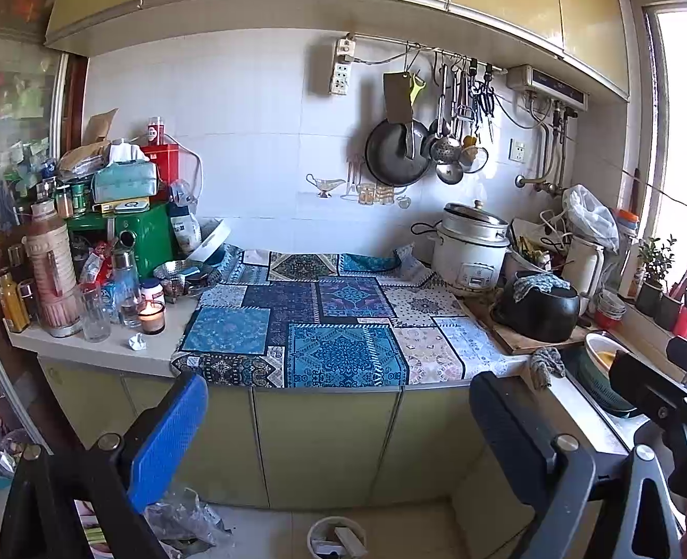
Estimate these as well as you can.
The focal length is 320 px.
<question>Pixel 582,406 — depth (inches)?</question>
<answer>about 20.1 inches</answer>
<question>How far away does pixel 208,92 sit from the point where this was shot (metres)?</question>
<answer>about 0.840 metres</answer>
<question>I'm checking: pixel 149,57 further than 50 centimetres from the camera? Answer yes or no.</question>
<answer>yes</answer>
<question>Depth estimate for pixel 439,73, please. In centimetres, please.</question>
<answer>about 86.0 centimetres</answer>
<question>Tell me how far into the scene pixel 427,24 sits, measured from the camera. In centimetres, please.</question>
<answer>about 65.5 centimetres</answer>
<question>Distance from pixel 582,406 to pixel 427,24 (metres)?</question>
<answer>about 1.027 metres</answer>
